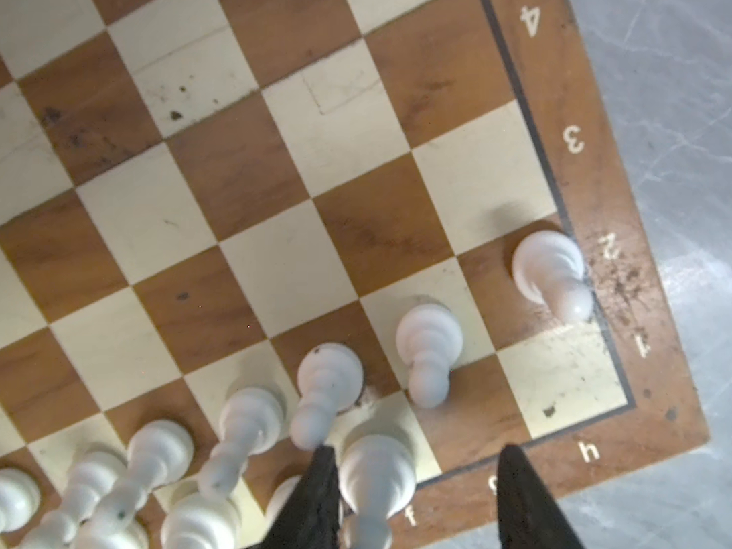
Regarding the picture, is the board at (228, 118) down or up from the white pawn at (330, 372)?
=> Up
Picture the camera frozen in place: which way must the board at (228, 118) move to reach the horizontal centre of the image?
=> Right
